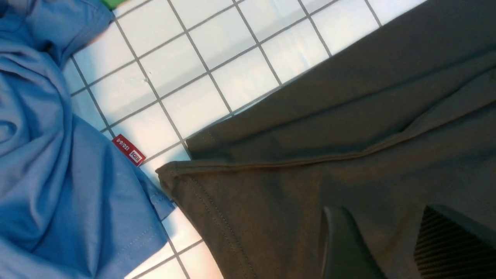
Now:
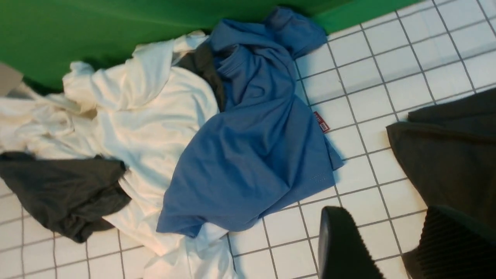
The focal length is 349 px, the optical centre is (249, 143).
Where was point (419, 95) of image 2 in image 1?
[260, 81]
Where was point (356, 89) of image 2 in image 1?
[171, 89]
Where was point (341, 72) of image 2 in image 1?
[145, 65]
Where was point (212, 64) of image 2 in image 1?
out of view
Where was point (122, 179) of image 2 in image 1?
out of view
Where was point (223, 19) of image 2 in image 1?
out of view
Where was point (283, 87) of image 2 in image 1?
[49, 113]
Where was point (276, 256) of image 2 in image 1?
out of view
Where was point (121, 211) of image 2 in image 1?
out of view
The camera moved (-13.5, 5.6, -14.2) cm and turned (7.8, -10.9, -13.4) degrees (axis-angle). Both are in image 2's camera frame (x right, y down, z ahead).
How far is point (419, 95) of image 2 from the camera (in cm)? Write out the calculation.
Same point in image 1: (260, 81)
Lens distortion: small
Corrected for the turn = (260, 81) rotated by (-7.8, 10.9, 13.4) degrees = (335, 140)
Shift in x = 335 - 419 = -84 px
Pixels from centre = 335 - 249 = 86 px
Depth = (focal length · move right - pixels from centre · move ahead) / shift = (349 · (-13.5) - 86 · (-14.2)) / (-84) = (-4711.5 - (-1221.2)) / (-84) = -3490.3 / (-84) = 41.6 cm
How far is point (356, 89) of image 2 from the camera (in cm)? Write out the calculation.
Same point in image 1: (171, 89)
Lens distortion: small
Corrected for the turn = (171, 89) rotated by (-7.8, 10.9, 13.4) degrees = (247, 129)
Shift in x = 247 - 356 = -109 px
Pixels from centre = 247 - 249 = -2 px
Depth = (focal length · move right - pixels from centre · move ahead) / shift = (349 · (-13.5) - (-2) · (-14.2)) / (-109) = (-4711.5 - 28.4) / (-109) = -4739.9 / (-109) = 43.5 cm
